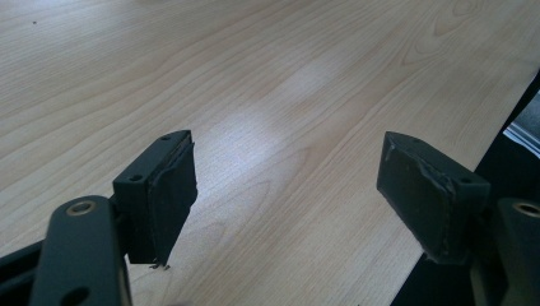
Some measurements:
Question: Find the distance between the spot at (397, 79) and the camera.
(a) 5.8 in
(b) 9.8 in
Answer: (b)

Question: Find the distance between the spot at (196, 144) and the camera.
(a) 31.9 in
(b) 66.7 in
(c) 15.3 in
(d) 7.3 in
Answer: (d)

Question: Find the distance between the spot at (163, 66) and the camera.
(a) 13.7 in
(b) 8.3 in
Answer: (b)

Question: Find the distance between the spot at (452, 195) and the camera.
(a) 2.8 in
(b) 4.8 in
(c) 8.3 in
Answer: (a)

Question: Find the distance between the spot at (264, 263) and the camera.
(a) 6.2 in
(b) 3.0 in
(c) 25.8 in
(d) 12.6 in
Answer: (a)

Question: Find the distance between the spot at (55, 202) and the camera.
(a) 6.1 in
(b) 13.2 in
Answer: (a)

